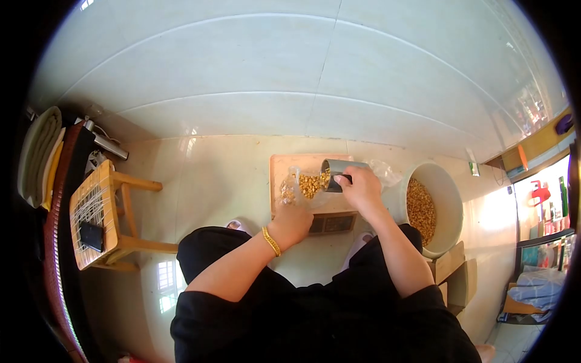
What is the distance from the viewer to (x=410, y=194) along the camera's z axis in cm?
64.9

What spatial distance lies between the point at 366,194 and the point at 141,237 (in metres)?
0.96

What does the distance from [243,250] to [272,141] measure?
0.66 metres

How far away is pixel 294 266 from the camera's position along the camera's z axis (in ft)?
2.31

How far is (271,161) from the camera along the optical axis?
2.269 ft

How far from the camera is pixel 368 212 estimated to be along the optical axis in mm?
329

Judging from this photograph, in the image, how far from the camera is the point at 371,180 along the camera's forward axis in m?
0.35

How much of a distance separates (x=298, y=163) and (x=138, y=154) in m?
0.91

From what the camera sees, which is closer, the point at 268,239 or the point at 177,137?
the point at 268,239

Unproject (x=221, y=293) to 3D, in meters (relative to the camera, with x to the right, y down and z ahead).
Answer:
(-0.111, 0.160, 0.229)

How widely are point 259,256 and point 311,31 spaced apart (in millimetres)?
512

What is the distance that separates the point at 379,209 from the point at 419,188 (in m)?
0.47

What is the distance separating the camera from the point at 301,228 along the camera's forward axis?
14.03 inches

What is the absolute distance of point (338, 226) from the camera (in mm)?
721

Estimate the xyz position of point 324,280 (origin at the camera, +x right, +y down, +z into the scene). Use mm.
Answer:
(116, 384, 690)

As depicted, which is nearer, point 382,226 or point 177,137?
point 382,226

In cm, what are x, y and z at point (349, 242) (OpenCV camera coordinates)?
(22.3, 23.6, 74.0)

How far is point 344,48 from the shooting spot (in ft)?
1.31

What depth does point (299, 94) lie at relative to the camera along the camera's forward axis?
23.42 inches

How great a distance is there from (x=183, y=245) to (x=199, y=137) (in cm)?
69.0
